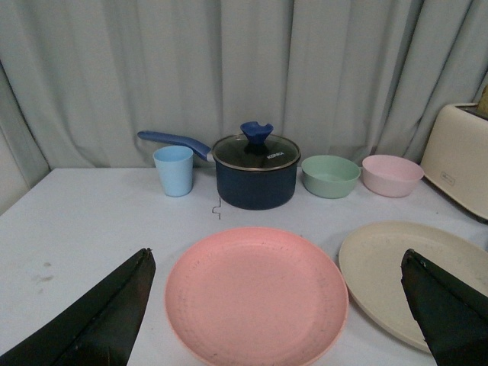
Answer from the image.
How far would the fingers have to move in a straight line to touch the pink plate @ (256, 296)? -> Around 32.5cm.
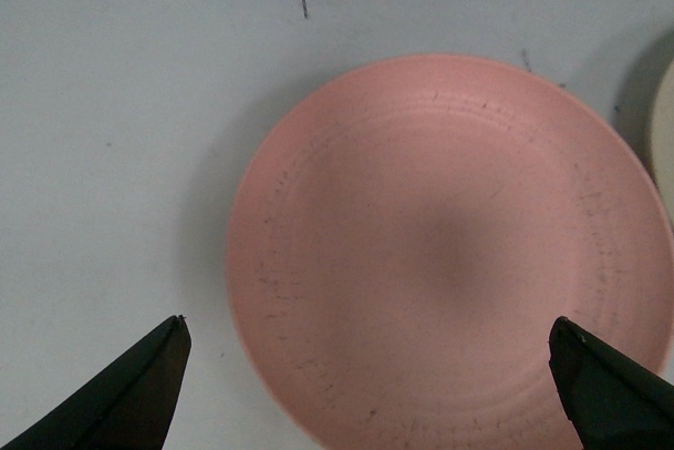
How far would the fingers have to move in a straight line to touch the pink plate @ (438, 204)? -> Around 17.0cm.
